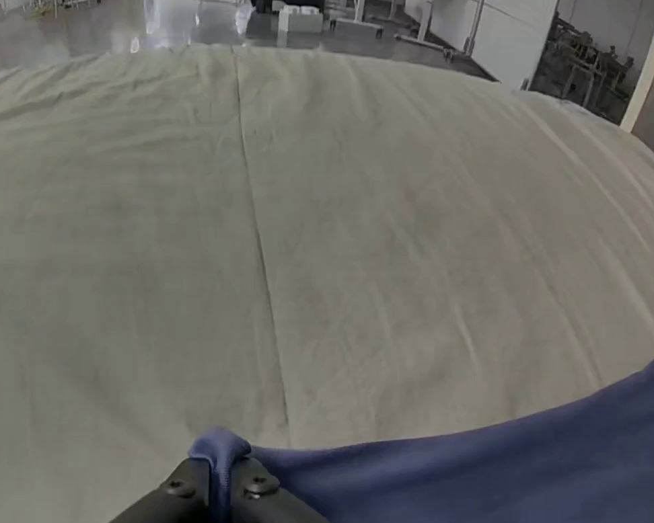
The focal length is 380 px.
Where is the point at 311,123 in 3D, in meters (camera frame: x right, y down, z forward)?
(-0.011, -0.141, 0.379)

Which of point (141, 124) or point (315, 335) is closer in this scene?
point (315, 335)

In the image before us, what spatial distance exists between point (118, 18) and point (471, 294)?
4.125 metres

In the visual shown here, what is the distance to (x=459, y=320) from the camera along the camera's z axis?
23.3cm

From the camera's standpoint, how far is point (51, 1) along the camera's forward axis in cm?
327.5

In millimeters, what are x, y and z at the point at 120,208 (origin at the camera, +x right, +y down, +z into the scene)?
(-143, -41, 240)

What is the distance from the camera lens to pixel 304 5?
2968mm

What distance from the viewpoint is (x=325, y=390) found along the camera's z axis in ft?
0.591

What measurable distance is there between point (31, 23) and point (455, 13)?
448.4 cm

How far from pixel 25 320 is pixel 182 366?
97mm

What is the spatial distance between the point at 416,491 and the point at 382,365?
7.0 cm

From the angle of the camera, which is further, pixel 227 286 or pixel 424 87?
pixel 424 87

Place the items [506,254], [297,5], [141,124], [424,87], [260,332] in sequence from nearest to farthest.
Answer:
[260,332]
[506,254]
[141,124]
[424,87]
[297,5]

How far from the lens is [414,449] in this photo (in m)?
0.157

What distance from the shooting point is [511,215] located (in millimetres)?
339

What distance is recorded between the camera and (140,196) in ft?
0.826

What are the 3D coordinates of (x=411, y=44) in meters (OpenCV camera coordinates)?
(0.849, -1.897, 3.065)

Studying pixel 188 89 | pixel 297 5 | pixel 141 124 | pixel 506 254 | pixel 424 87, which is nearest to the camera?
pixel 506 254

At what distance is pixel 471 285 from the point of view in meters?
0.258

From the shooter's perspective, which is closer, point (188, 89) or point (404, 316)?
point (404, 316)

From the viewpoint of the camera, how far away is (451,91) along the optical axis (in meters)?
0.571

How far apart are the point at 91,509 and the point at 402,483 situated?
0.433 ft

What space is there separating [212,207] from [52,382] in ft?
0.519
